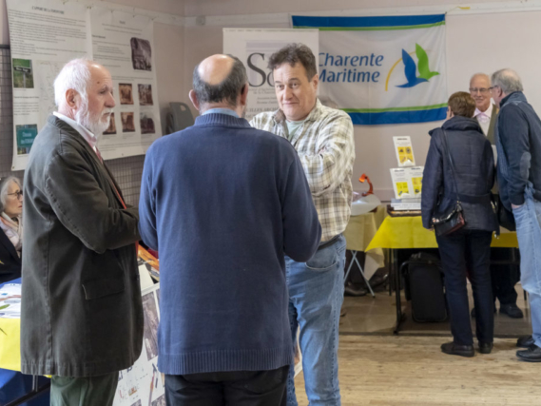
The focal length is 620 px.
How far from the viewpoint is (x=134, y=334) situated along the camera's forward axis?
193cm

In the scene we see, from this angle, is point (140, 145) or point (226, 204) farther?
point (140, 145)

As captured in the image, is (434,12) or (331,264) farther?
(434,12)

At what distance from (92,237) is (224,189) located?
1.73 ft

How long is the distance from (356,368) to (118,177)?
2.58 metres

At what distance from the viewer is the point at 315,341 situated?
2134 mm

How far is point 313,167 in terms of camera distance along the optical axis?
1945mm

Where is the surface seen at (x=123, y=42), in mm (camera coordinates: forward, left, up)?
(4977, 1184, 1291)

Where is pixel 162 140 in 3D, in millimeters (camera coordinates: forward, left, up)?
(1499, 263, 152)

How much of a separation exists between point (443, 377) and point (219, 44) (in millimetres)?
4074

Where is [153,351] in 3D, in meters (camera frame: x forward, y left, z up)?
(2.50, 0.47, -0.60)

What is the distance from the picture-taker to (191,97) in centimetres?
153

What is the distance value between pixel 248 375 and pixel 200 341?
15cm

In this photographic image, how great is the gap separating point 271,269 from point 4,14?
3.15 metres

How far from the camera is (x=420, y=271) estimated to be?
4.21 meters

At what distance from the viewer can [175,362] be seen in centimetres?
144

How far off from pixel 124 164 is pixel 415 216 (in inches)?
96.6

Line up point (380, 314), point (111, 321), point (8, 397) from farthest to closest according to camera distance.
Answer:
point (380, 314) > point (8, 397) > point (111, 321)

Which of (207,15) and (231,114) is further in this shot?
(207,15)

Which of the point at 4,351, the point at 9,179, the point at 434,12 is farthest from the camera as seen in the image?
the point at 434,12

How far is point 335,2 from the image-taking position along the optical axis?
583 centimetres

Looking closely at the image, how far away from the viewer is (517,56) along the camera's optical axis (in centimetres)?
545

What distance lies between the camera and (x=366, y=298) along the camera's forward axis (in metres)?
5.20
